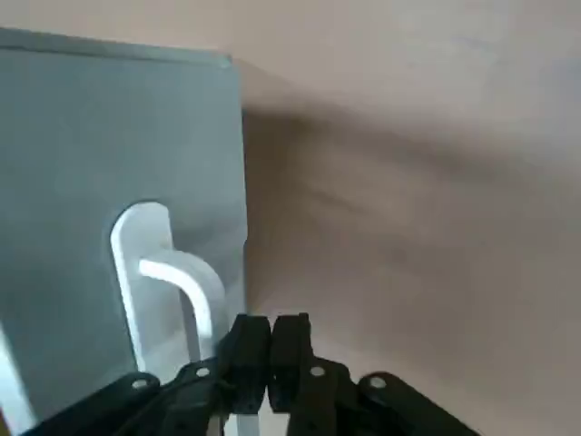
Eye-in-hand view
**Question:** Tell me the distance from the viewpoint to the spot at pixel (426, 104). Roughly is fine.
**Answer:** ~31 cm.

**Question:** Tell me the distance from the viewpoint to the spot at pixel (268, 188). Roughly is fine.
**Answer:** ~40 cm.

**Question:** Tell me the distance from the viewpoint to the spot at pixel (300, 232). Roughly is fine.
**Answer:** ~40 cm.

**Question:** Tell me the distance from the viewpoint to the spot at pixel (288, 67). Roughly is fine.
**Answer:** ~35 cm.

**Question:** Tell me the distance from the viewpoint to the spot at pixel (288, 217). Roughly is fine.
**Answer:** ~40 cm.

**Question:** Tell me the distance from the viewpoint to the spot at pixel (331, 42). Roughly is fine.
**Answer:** ~32 cm.

